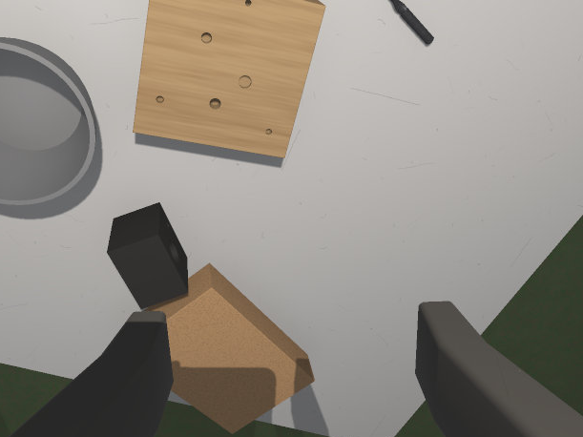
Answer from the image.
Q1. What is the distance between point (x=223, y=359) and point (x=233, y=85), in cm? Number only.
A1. 27

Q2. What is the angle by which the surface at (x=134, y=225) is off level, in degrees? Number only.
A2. 90

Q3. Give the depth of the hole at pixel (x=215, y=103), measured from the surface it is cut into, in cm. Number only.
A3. 1

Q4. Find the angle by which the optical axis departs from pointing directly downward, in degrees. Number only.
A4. 32

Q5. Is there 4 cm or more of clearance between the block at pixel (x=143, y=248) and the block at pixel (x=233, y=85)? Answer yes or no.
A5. yes

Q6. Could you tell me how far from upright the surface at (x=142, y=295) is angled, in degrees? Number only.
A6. 90

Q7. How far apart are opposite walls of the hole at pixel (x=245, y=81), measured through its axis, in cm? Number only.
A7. 1

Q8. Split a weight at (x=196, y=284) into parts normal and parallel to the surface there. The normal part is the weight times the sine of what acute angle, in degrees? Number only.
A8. 0

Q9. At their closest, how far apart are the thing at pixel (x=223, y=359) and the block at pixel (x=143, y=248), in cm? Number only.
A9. 2

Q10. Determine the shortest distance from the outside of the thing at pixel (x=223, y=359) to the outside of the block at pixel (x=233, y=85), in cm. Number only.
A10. 13

